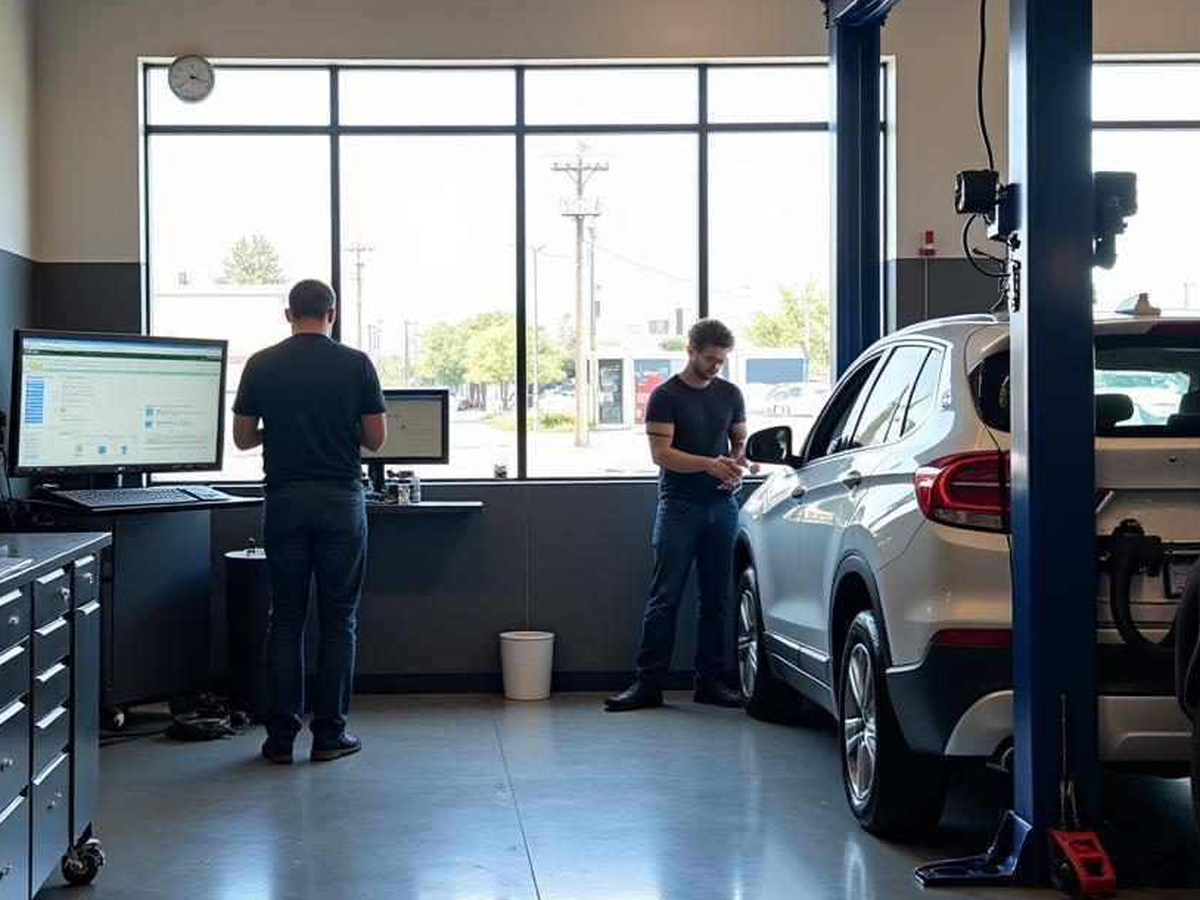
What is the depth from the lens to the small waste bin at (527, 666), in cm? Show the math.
Edge pixels: (528, 630), (527, 701)
Real span parallel to the image plane ≈ 34.1 cm
Span in pixels = √((528 - 527)² + (701 - 630)²) = 71 px
Focal length ≈ 1530 px
Depth = focal length · real span / span in pixels = 1530 · 34.1 / 71 = 734.8 cm
